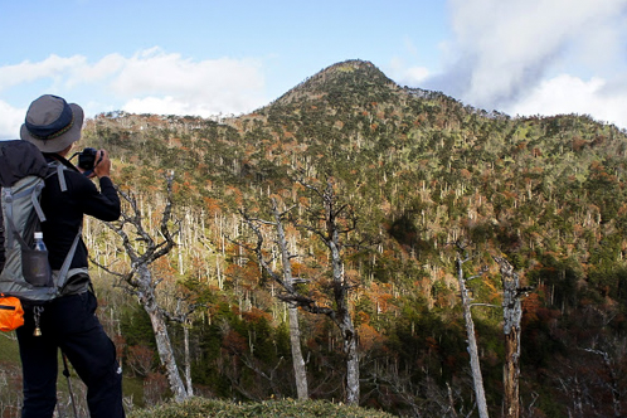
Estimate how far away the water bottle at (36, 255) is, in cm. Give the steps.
Endpoints: (34, 231), (43, 287)
Physical span ~ 33.3 cm
Apparent span = sqrt((43 - 34)**2 + (287 - 231)**2) = 57 px
Focal length ~ 420 px
Distance from the camera = focal length * physical span / apparent span = 420 * 33.3 / 57 = 245.4 cm
